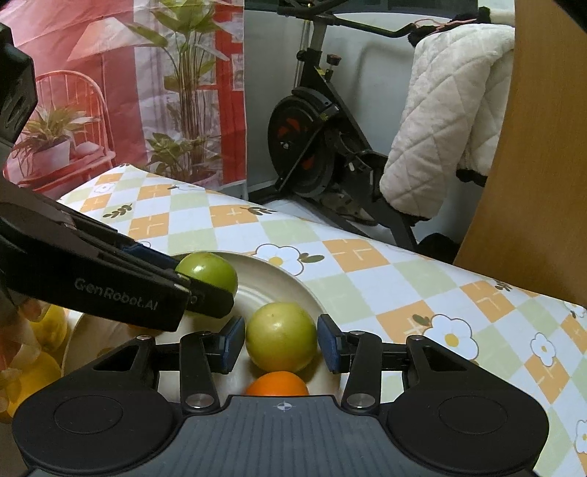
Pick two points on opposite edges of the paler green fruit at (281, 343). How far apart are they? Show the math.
Real span ~ 3.7 cm
Edge pixels: (281, 302), (281, 370)
Span in the image = 370 - 302 = 68 px
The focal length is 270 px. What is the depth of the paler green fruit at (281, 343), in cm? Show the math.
Depth = focal length * real span / span in the image = 270 * 3.7 / 68 = 14.7 cm
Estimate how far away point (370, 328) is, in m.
0.21
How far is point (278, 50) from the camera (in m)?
1.11
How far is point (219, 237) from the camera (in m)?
0.30
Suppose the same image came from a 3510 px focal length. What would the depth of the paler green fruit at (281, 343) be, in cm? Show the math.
Depth = focal length * real span / span in the image = 3510 * 3.7 / 68 = 191.0 cm
